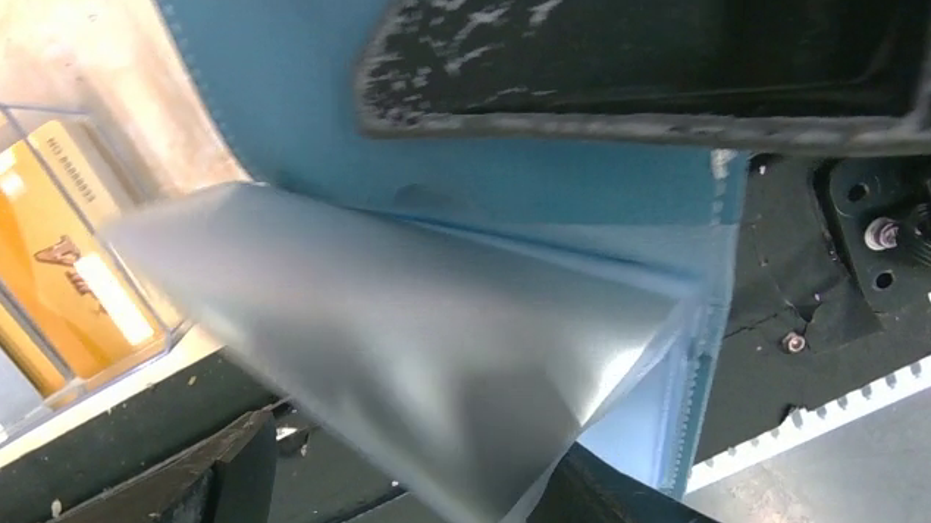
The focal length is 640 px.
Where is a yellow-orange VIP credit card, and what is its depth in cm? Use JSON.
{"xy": [25, 229], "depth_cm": 23.6}
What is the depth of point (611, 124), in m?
0.084
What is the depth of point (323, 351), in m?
0.115
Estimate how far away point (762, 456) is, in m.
0.295
